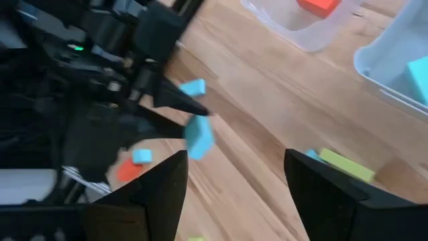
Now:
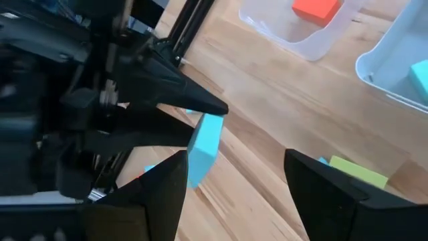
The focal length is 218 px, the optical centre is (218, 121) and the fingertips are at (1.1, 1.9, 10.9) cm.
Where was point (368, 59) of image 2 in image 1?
[366, 54]
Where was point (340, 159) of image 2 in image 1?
[330, 152]
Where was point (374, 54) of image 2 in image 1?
[372, 49]
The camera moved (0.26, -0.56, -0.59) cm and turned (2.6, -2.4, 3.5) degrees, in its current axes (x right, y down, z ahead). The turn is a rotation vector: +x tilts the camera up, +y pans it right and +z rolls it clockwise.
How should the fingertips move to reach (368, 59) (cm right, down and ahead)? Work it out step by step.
Match in image 1: (366, 54)
Lens distortion: small
With the camera's turn undone = (366, 54) rotated by (-2.6, 2.4, -3.5) degrees = (373, 54)
Disparity in x = 373 - 368 = 5 px, too small to triangulate
Estimated depth: about 24.9 cm
Right of the camera: about 17.4 cm
Down from the camera: about -7.2 cm
Offset = (right, down, depth) - fingertips = (17.4, -7.2, 24.9) - (1.1, 1.9, 10.9) = (16.3, -9.1, 14.0) cm
Is that point where the fingertips would close? no
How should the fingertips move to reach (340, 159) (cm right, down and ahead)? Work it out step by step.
Match in image 1: (330, 152)
Lens distortion: small
With the camera's turn undone = (330, 152) rotated by (-2.6, 2.4, -3.5) degrees = (345, 156)
Disparity in x = 345 - 340 = 5 px, too small to triangulate
Estimated depth: about 28.1 cm
Right of the camera: about 16.0 cm
Down from the camera: about 5.0 cm
Offset = (right, down, depth) - fingertips = (16.0, 5.0, 28.1) - (1.1, 1.9, 10.9) = (14.9, 3.1, 17.2) cm
Is that point where the fingertips would close? no
